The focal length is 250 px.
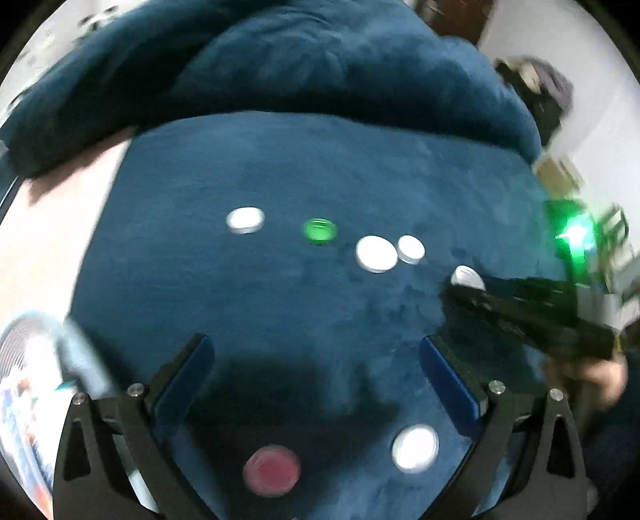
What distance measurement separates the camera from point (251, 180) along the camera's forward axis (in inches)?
11.73

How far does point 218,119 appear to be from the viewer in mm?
378

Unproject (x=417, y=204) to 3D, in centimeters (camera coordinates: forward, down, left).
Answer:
(31.0, -8.3, -13.4)

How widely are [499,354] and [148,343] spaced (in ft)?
1.175

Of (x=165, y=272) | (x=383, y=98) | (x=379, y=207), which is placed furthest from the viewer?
(x=383, y=98)

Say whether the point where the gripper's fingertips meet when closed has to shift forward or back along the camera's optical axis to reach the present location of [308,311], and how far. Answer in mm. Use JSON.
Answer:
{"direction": "forward", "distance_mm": 85}

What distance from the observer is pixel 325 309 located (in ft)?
0.718

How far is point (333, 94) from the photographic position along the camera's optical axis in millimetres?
365

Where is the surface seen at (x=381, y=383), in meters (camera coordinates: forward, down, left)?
(0.187, 0.100, -0.053)

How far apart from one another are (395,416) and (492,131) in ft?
2.117

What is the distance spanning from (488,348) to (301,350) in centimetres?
19.8

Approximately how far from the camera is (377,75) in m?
0.324

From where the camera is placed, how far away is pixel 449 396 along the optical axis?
0.248ft

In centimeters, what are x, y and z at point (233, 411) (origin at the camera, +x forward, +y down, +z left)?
(16.2, 11.6, 6.9)

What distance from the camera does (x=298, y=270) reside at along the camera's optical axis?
0.237m

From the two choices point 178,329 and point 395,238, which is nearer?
point 178,329

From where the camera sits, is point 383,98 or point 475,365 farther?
point 383,98

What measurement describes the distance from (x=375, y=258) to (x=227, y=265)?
147mm

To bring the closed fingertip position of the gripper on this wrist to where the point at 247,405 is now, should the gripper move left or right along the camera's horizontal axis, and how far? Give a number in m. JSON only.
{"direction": "left", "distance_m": 0.057}

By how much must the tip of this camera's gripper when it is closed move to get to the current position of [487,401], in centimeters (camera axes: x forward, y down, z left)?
(-7.3, 1.0, -5.6)

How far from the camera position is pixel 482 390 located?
2.47 inches

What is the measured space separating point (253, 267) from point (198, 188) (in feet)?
0.489

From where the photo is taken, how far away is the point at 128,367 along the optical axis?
16.1cm

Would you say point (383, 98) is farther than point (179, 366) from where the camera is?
Yes

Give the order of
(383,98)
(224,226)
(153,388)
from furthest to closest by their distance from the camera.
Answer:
(383,98) → (224,226) → (153,388)

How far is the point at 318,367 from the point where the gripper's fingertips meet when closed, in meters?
0.077

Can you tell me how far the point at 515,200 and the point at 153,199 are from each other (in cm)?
64.0
